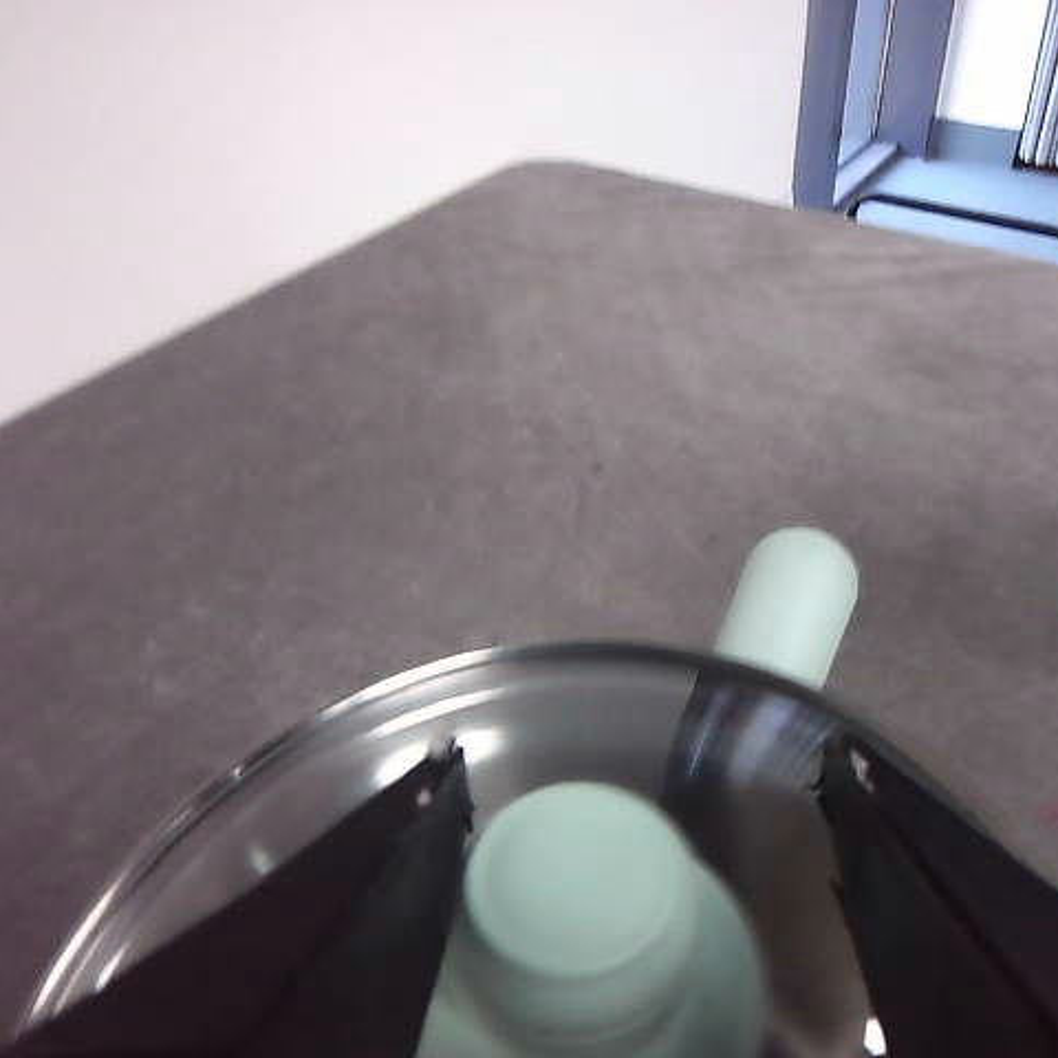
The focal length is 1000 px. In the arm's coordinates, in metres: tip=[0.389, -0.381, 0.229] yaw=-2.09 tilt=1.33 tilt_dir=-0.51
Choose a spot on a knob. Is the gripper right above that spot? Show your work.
Knob: at (591, 904)
Going straight down, the gripper lands at: (660, 807)
Offset right in the image ≈ -0.008 m
Offset up in the image ≈ -0.014 m
Image right, in the arm's axes = (cos(yaw), sin(yaw)) = (cos(-2.09), sin(-2.09)) = (-0.496, -0.868)
Image up, in the arm's axes = (-sin(yaw), cos(yaw)) = (0.868, -0.496)
Move = offset right * image right + offset up * image up = -0.008 * (-0.496, -0.868) + (-0.014) * (0.868, -0.496) = (-0.008, 0.014) m
Goal = tip + move = (0.389, -0.381) + (-0.008, 0.014) = (0.381, -0.367) m
Length of the move = sqrt((-0.008)^2 + 0.014^2) = 0.016 m
Lined up (within 0.02 m)? 0.016 < 0.02, so yes
